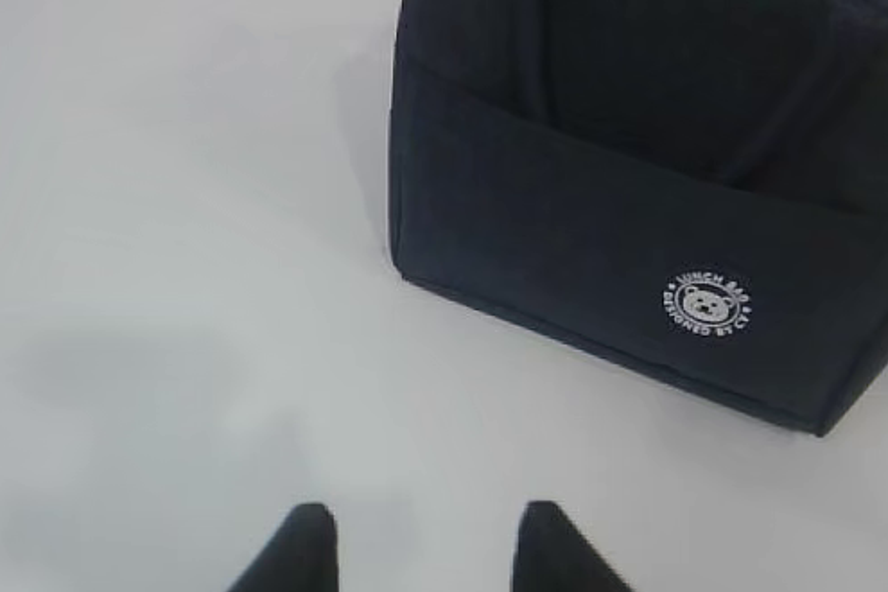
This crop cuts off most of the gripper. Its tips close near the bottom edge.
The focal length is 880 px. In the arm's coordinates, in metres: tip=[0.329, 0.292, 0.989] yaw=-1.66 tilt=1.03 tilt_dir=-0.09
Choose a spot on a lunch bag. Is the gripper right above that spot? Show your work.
Lunch bag: pixel (695, 148)
Going straight down, the gripper lands: below the picture
Error right in the picture ≈ 0.091 m
Error up in the picture ≈ 0.180 m
Picture right, in the arm's axes = (cos(yaw), sin(yaw)) = (cos(-1.66), sin(-1.66)) = (-0.089, -0.996)
Picture up, in the arm's axes = (-sin(yaw), cos(yaw)) = (0.996, -0.089)
Move = error right × picture right + error up × picture up = 0.091 × (-0.089, -0.996) + 0.180 × (0.996, -0.089) = (0.171, -0.107) m
Goal = tip + move = (0.329, 0.292) + (0.171, -0.107) = (0.500, 0.185) m
Distance to move = √(0.171² + (-0.107)²) = 0.202 m
Lined up (within 0.02 m)? 0.202 ≥ 0.02, so no
